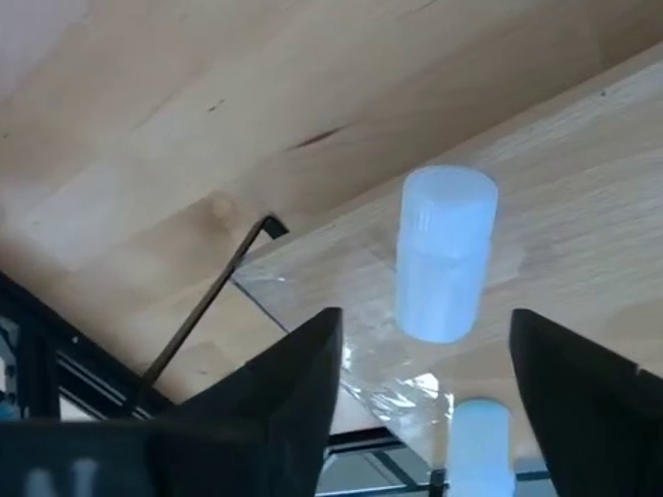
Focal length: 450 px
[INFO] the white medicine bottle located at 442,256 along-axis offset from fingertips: 4.7 cm
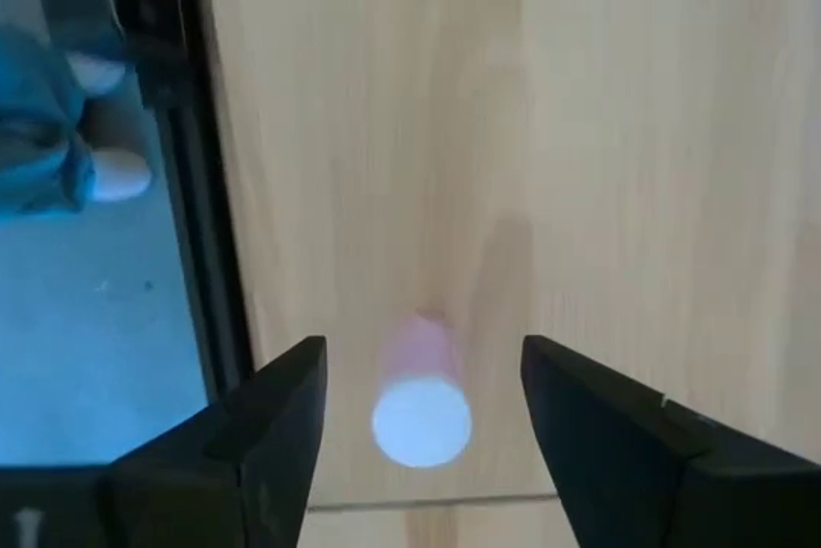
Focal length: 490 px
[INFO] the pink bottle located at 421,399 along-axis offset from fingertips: 1.4 cm
